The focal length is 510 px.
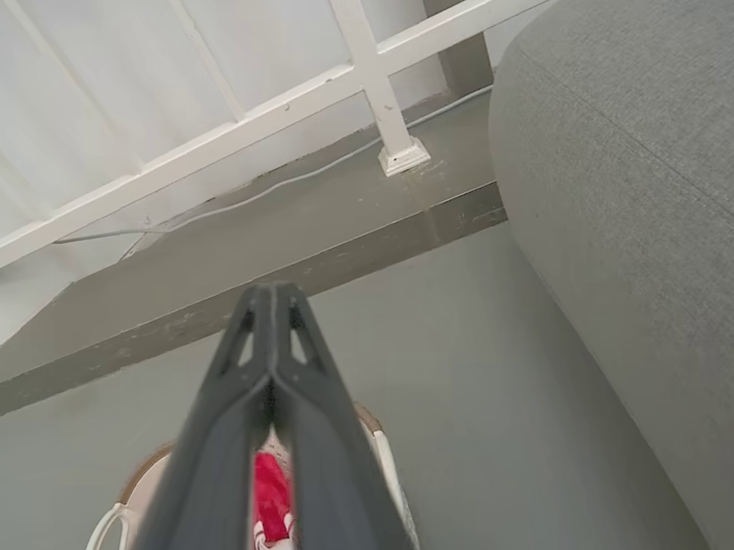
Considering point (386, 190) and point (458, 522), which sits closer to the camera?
point (458, 522)

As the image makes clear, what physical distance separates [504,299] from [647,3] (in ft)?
1.230

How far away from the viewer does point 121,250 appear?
106.0cm

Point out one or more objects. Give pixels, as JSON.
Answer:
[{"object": "basket", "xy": [144, 491]}]

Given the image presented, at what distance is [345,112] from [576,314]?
0.685 metres

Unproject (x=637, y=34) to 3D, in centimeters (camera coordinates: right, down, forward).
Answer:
(17.4, -15.7, 36.3)

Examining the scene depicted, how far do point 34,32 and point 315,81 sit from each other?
1.350 feet

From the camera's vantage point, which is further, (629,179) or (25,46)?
(25,46)

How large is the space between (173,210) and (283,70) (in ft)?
1.290

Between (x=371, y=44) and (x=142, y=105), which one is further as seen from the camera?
(x=142, y=105)

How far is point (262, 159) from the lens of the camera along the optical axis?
1.054 metres

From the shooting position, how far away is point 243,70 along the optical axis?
95.1cm

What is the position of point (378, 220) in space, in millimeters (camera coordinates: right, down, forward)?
(16, -81, 778)

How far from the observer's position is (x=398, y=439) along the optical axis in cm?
59.3

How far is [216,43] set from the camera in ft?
2.976

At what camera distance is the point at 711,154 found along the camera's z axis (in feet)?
0.942

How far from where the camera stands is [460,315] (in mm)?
689

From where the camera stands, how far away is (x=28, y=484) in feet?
2.406
